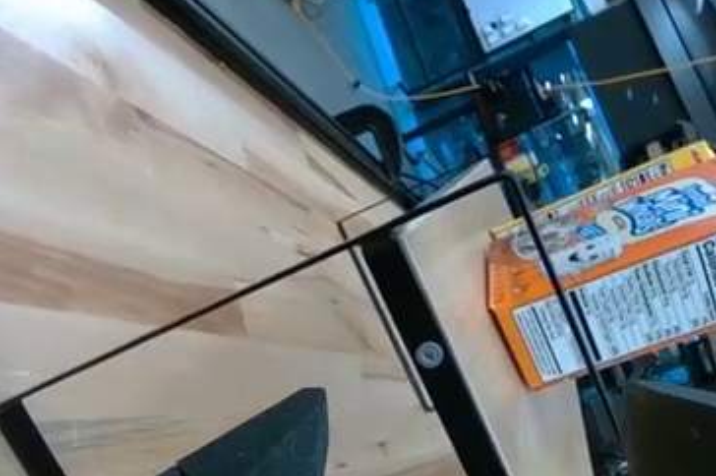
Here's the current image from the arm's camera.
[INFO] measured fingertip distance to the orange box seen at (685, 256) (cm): 14.6
